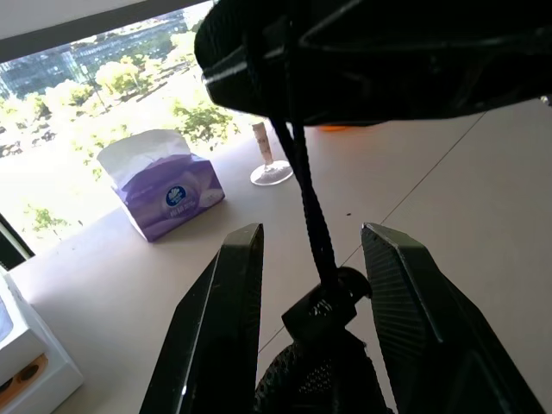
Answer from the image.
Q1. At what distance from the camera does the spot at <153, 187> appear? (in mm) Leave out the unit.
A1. 426

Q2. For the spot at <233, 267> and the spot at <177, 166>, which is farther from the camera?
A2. spot at <177, 166>

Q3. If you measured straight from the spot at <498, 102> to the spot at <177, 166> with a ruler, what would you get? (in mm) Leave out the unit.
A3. 413

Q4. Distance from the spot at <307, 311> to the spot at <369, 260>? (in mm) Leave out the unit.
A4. 24

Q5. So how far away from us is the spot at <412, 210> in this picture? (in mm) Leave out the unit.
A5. 351

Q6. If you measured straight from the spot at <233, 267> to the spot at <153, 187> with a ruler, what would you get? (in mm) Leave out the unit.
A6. 383

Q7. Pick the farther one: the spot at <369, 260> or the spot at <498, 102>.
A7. spot at <369, 260>

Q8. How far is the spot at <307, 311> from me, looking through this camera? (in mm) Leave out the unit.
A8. 87

